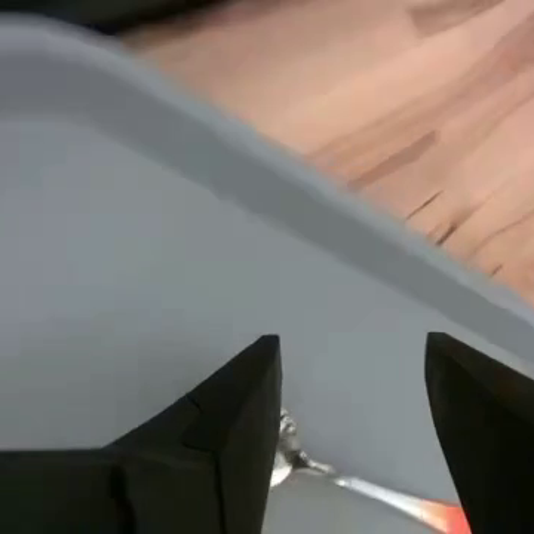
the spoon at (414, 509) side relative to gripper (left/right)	right
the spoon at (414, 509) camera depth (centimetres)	21.7
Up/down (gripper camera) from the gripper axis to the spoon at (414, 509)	down
